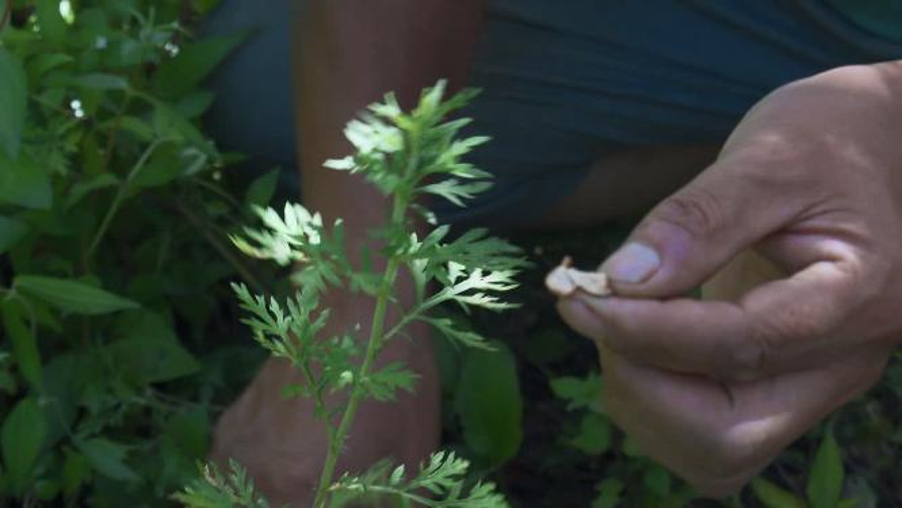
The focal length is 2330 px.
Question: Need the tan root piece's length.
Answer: 0.8 inches

